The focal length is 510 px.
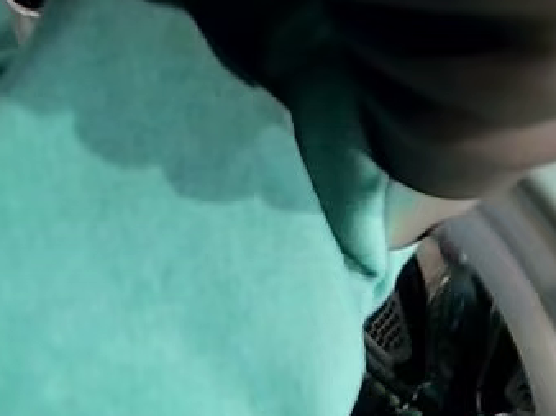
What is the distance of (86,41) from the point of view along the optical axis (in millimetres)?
70

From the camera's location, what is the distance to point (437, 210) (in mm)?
84

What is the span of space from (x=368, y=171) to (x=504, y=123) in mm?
19

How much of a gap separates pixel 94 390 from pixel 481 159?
0.247 ft

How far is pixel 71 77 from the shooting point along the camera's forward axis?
74mm

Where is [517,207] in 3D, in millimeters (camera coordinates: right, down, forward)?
(88, 0, 204)

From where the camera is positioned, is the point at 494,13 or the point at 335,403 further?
the point at 335,403

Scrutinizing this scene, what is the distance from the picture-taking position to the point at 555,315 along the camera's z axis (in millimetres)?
205

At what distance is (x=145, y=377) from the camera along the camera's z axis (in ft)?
0.30

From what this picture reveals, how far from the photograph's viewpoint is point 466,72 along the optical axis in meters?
0.07

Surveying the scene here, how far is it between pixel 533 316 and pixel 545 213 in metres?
0.04

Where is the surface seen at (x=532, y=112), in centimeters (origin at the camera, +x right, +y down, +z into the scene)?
(3.1, -1.2, 6.8)

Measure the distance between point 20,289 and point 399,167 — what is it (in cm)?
6.9

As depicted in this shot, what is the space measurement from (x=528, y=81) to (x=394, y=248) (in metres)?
0.04

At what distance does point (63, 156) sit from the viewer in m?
0.08

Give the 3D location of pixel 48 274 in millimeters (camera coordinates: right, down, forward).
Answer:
(-42, 12, 89)

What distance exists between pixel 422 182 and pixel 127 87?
4.7 cm

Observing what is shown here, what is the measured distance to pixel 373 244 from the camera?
8.8 centimetres

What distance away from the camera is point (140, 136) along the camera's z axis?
0.255ft

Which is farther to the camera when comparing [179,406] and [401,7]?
[179,406]
